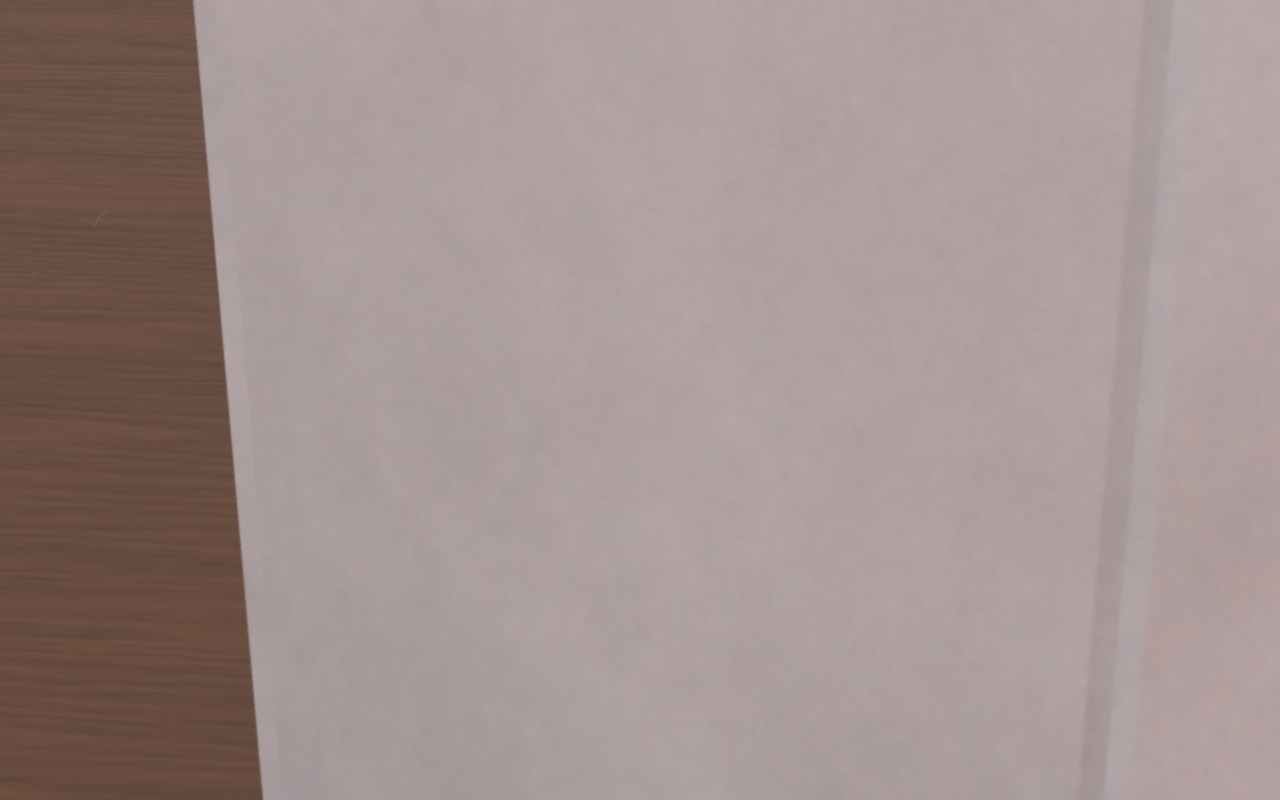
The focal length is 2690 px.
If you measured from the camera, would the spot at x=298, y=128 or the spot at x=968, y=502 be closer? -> the spot at x=968, y=502
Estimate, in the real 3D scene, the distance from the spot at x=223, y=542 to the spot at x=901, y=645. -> 24.9 centimetres
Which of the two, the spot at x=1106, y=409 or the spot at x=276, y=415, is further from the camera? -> the spot at x=276, y=415
